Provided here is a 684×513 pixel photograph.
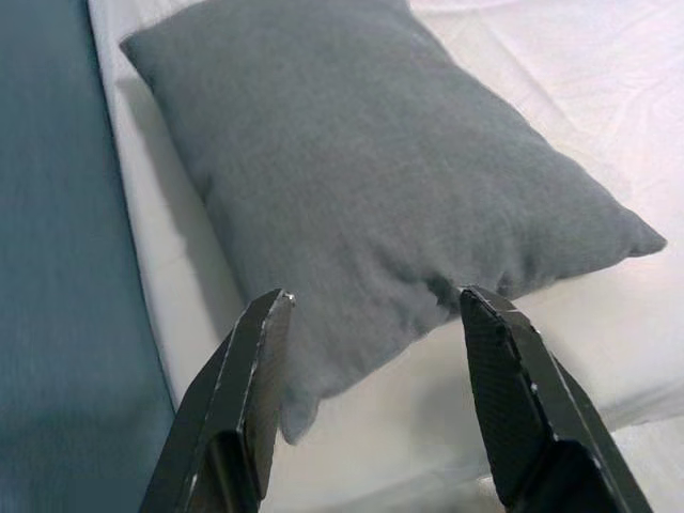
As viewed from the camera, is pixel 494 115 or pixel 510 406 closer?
pixel 510 406

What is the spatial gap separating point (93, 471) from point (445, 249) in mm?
213

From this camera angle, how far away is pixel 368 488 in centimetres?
27.5

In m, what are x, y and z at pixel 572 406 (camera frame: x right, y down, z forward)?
(0.037, 0.025, 0.070)

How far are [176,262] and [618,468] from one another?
335mm

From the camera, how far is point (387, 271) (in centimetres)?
23.8

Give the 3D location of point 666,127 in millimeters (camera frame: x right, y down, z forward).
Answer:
(259, -103, 346)

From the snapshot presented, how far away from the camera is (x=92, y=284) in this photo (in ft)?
0.887

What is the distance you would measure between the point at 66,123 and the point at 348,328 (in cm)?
25.3

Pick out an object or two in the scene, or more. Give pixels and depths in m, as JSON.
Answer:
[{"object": "grey pillow", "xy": [363, 181], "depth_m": 0.243}]

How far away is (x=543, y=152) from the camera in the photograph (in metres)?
0.268

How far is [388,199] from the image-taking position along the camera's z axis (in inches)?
9.43

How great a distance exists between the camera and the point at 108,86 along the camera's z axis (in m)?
0.411

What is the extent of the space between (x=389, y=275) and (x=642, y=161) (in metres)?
0.242

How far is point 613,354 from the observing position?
0.280m

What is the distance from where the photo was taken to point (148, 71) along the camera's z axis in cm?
35.0
